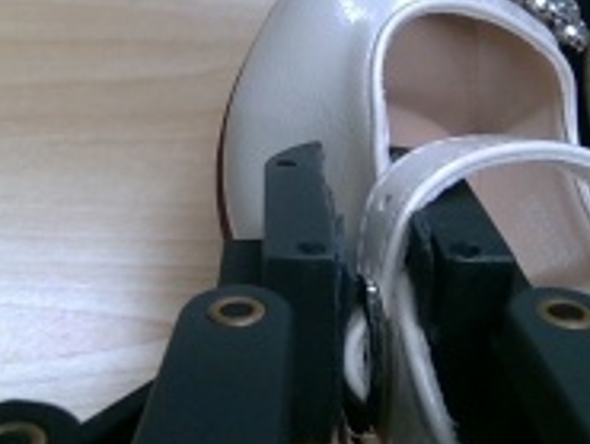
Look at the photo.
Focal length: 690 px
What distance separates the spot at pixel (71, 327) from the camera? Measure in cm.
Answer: I'd estimate 17.9cm.
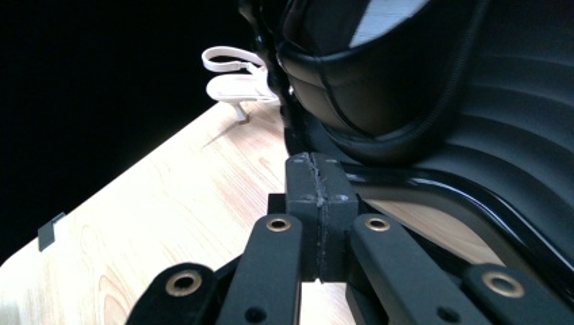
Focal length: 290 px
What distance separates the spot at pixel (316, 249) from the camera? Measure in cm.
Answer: I'd estimate 8.6cm.
